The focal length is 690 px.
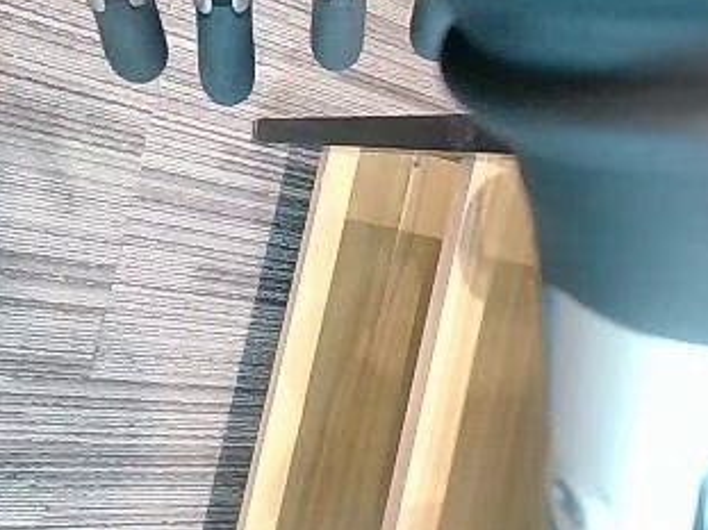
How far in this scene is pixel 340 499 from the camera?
23.70 inches

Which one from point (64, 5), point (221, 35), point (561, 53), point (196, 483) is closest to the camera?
point (561, 53)

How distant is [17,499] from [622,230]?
1.999 feet

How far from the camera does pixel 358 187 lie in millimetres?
563

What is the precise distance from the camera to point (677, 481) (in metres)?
0.08

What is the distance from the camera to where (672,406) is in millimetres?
75

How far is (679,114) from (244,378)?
2.060 feet

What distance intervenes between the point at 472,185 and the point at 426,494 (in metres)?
0.18

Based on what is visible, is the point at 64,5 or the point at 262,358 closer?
the point at 64,5

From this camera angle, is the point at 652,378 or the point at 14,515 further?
the point at 14,515

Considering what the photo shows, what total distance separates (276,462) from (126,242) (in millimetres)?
219

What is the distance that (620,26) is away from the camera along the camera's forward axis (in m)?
0.06

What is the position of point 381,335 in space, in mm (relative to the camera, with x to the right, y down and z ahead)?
(21, 57, 595)

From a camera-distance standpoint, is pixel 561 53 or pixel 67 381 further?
pixel 67 381

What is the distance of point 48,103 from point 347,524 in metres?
0.42

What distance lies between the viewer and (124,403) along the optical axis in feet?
1.95

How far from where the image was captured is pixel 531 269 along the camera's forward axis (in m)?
0.41

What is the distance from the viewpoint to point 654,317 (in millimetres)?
70

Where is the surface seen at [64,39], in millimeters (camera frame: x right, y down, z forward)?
(-229, -178, 503)

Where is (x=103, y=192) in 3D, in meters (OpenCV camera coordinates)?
(-0.208, -0.060, 0.546)

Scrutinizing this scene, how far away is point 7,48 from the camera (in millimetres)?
482

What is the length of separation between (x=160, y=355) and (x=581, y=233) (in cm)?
57.6

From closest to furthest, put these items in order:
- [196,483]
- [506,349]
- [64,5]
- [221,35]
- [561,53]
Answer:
[561,53]
[221,35]
[506,349]
[64,5]
[196,483]
